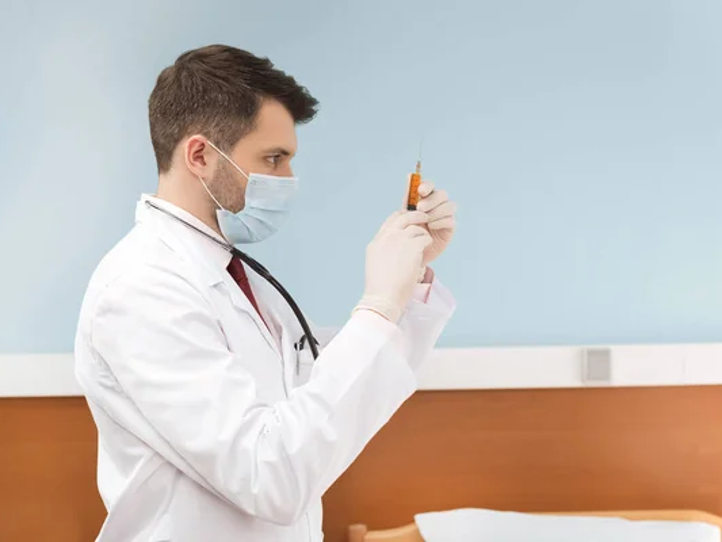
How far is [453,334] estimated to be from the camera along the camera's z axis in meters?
2.01

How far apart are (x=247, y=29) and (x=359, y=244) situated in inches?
24.6

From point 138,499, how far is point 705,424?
151 cm

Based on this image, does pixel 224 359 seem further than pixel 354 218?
No

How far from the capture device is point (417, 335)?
52.1 inches

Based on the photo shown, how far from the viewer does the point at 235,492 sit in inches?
39.1

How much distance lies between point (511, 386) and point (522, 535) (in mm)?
357

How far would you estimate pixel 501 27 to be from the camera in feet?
6.64

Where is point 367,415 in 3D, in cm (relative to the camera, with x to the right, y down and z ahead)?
(1, 20, 106)

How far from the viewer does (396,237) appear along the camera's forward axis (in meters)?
1.20

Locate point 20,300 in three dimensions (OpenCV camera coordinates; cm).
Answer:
(-86, 7, 198)

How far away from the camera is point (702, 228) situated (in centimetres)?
204

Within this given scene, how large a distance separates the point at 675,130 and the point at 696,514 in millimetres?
978

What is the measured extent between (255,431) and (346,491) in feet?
3.52

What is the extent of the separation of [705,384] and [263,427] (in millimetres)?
1396

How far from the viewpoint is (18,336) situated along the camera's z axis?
77.7 inches

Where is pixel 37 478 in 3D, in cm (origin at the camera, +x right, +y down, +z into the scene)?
(-82, 53, 199)

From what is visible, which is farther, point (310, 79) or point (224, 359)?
point (310, 79)

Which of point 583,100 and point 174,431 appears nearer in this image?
point 174,431

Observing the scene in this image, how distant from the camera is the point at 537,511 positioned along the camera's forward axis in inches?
79.7

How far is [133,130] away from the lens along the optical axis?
6.54ft
